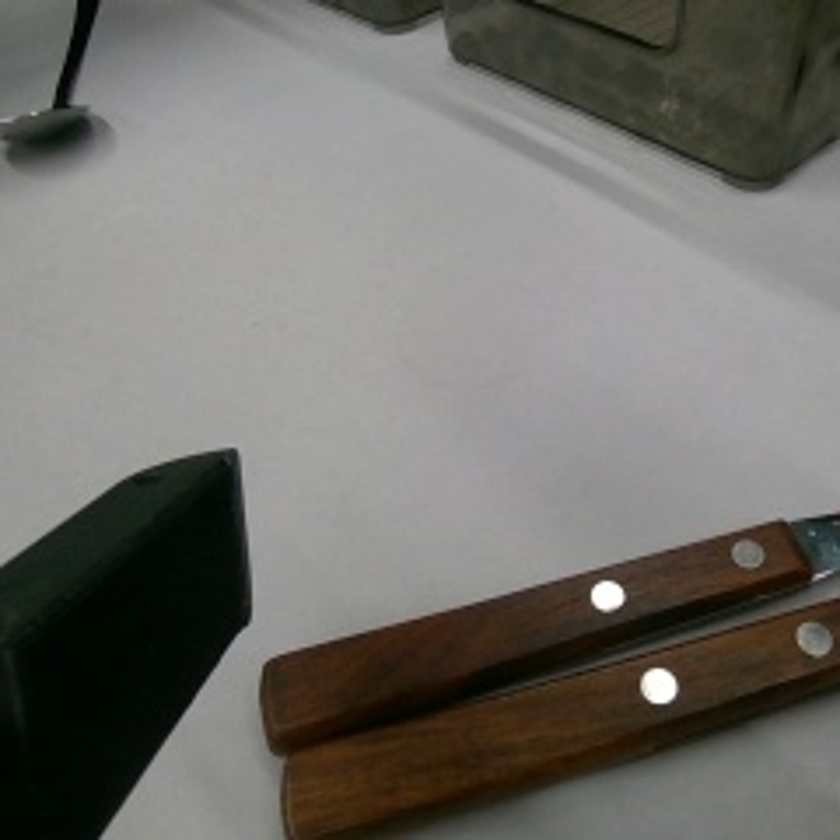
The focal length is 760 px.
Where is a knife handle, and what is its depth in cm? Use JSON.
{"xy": [369, 677], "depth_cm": 12.5}
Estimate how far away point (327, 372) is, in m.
0.19
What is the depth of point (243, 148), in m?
0.26
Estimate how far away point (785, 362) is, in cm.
17.7
